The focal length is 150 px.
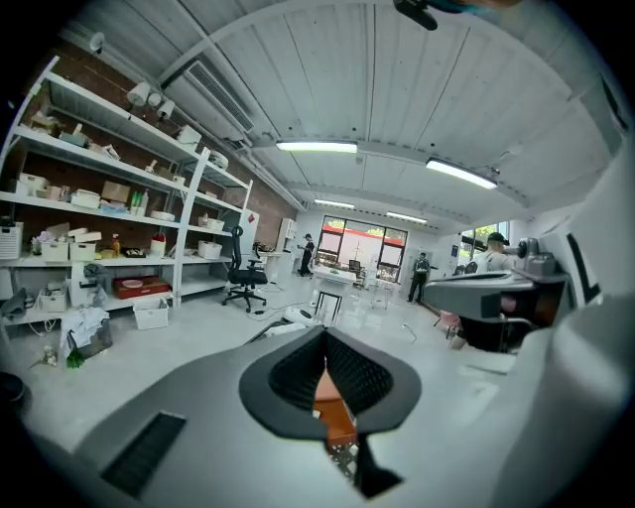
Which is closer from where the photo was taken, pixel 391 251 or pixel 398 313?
pixel 398 313

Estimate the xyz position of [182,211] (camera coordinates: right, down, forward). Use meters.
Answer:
(-2.025, -0.587, 1.721)

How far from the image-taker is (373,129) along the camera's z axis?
172.2 centimetres

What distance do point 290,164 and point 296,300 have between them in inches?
120.67

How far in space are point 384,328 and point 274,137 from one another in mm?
3902

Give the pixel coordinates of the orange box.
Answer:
[330, 412]

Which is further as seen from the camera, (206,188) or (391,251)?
(391,251)

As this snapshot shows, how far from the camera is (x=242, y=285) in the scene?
215.1 cm

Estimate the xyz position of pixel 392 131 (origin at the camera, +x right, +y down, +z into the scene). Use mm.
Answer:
(1025, -1686, 1646)

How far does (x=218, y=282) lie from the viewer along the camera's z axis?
7.396ft

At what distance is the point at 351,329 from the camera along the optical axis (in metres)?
2.154

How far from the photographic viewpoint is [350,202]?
14.715 feet

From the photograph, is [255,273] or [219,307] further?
[255,273]

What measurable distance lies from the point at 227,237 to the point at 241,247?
1.026 ft

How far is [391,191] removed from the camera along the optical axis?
3438 millimetres

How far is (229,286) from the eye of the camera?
2.424m

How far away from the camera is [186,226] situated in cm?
143.6

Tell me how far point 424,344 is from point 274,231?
15.665 feet
